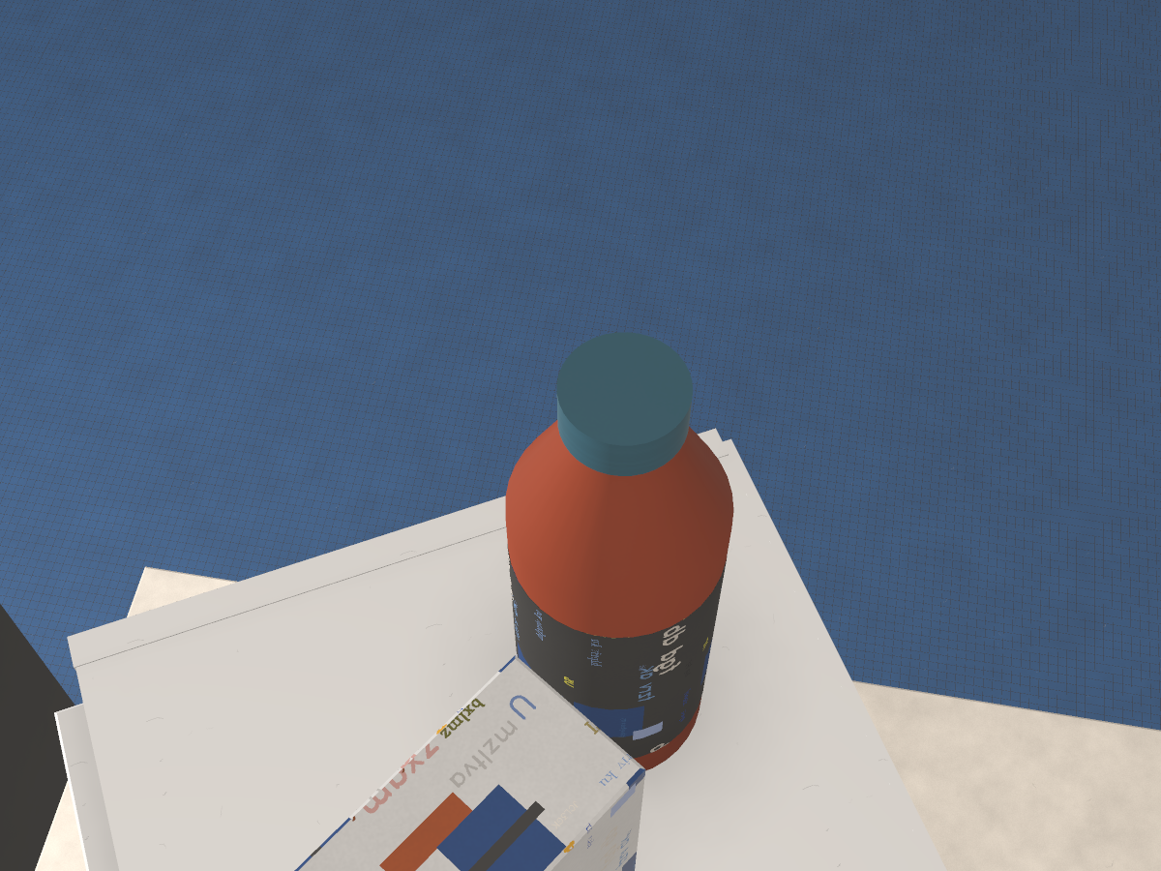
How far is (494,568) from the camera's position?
506 millimetres

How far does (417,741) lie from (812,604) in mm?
134

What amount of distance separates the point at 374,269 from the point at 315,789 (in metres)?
1.973

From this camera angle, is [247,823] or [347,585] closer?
[247,823]

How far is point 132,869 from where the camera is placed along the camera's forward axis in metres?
0.453

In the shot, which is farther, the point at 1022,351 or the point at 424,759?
the point at 1022,351

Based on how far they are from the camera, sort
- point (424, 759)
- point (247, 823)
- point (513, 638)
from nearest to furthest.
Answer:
point (424, 759)
point (247, 823)
point (513, 638)

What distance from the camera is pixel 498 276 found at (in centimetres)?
238.4

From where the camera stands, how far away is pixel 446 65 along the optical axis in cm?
262.3

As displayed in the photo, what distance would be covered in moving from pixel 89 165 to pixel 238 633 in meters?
2.185

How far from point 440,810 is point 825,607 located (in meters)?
1.843

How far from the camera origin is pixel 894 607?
6.843ft

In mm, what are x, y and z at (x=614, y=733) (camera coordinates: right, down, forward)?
(10, 85, 437)

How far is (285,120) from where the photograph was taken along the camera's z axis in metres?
2.555

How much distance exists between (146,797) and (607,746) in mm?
227

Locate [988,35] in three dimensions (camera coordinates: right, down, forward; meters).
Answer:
(0.709, -0.695, 2.663)

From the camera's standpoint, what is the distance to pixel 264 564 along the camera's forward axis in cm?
211.9

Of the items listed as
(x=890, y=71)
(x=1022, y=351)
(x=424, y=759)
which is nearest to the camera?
(x=424, y=759)

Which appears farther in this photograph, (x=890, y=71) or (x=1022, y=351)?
(x=890, y=71)

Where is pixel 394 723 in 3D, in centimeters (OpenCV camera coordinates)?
(-5.8, 9.0, 47.8)

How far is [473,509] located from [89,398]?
1879 millimetres

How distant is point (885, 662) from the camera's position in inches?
80.43

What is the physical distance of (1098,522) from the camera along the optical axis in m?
2.156
